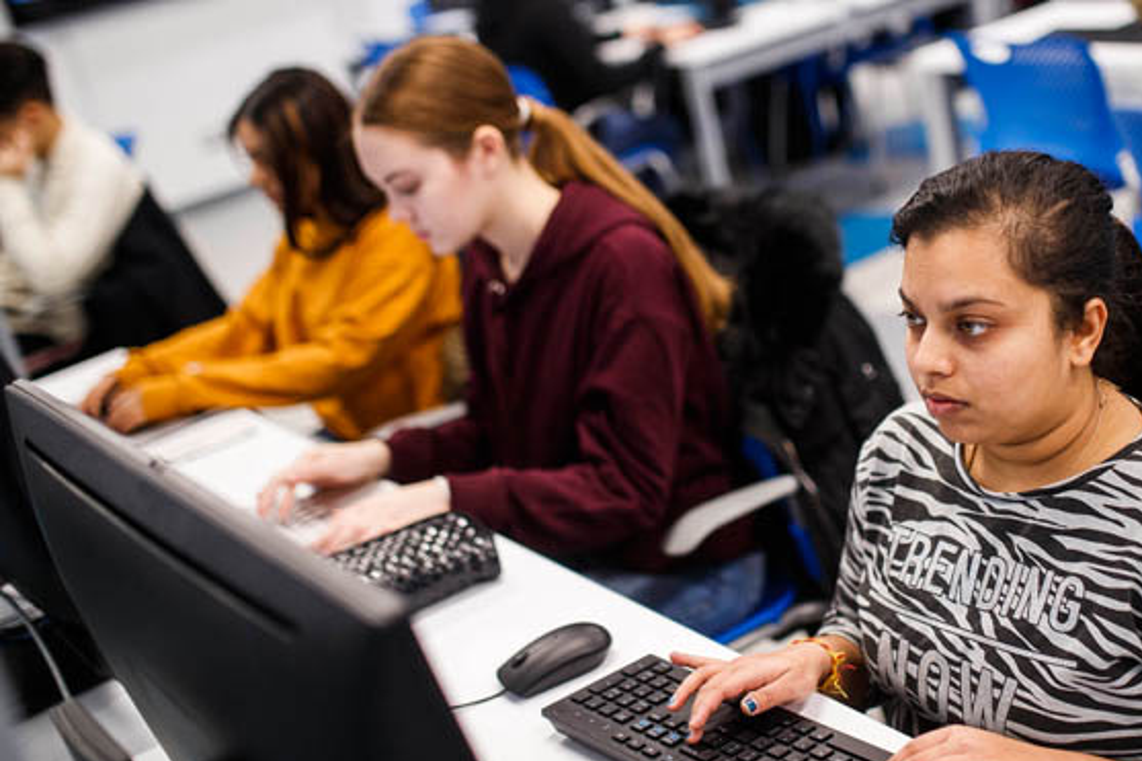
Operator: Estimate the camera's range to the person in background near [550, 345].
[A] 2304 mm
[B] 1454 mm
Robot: A
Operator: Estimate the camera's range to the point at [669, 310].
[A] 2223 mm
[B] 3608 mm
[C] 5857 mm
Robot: A
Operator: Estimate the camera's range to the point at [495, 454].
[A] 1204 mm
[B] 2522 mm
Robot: B
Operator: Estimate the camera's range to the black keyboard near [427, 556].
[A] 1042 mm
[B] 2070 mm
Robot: B
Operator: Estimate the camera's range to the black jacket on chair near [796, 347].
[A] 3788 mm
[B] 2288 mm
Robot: B
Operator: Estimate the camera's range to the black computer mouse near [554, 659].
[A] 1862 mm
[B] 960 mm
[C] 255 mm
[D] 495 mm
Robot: A
